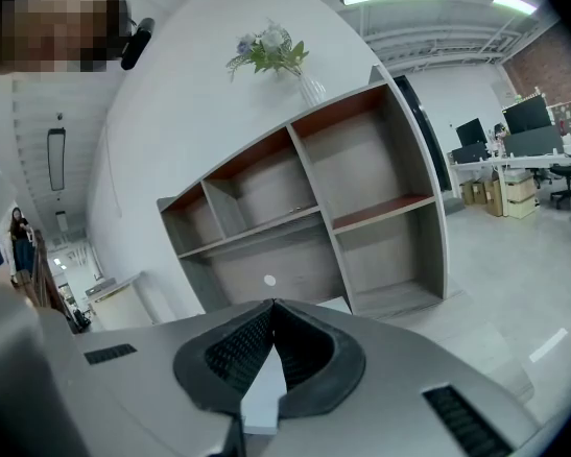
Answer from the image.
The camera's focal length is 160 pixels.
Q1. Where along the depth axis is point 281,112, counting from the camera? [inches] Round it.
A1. ~17 in

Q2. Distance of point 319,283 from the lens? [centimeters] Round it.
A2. ~55 cm

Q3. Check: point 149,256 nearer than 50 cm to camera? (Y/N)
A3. N

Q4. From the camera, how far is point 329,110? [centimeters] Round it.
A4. ~31 cm

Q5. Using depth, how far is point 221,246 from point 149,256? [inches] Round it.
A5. ~32 in

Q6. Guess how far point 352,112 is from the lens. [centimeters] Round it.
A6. ~35 cm

